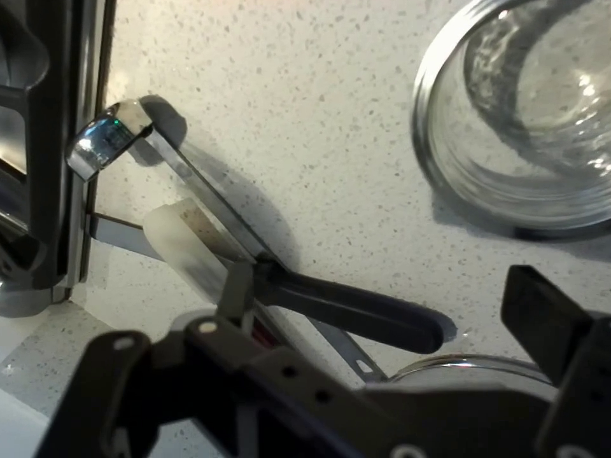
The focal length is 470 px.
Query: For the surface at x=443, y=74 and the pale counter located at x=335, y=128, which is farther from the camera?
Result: The pale counter located at x=335, y=128 lies farther out.
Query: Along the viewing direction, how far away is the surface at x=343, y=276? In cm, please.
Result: The depth is 31.8 centimeters.
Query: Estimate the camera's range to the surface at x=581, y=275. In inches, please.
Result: Somewhere near 10.1 inches.
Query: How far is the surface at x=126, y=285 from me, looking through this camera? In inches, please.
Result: I'd estimate 16.5 inches.
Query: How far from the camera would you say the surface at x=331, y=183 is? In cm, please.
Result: About 27.6 centimeters.
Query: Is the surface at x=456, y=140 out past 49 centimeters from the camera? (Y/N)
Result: N
